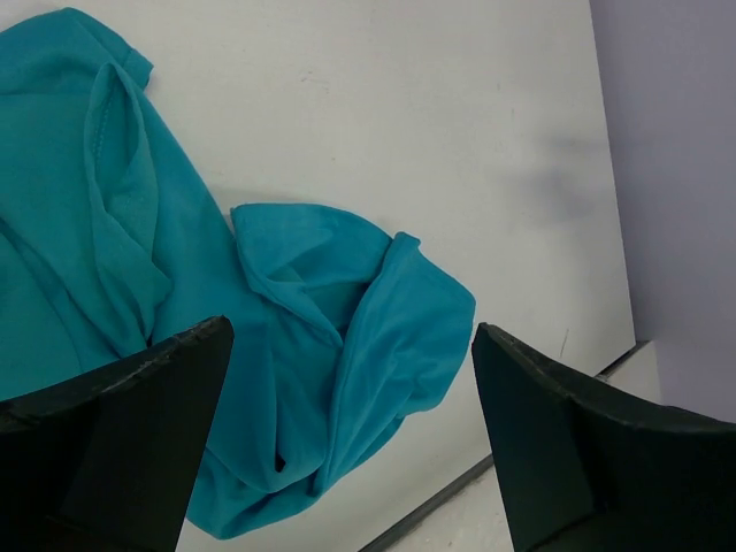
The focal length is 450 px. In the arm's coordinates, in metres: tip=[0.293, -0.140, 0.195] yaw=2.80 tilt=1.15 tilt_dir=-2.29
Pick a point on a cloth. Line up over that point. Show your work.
Cloth: pixel (121, 253)
Where the gripper would land: (179, 334)
Gap right in the image: about -0.046 m
Gap up in the image: about 0.040 m
Image right, in the arm's axes = (cos(yaw), sin(yaw)) = (cos(2.80), sin(2.80)) = (-0.942, 0.335)
Image up, in the arm's axes = (-sin(yaw), cos(yaw)) = (-0.335, -0.942)
Move = gap right * image right + gap up * image up = -0.046 * (-0.942, 0.335) + 0.040 * (-0.335, -0.942) = (0.030, -0.053) m
New position = tip + move = (0.293, -0.140) + (0.030, -0.053) = (0.323, -0.193) m
Length of the move = sqrt(0.030^2 + (-0.053)^2) = 0.061 m
Lined up to begin with (within 0.02 m)? 0.061 >= 0.02, so no
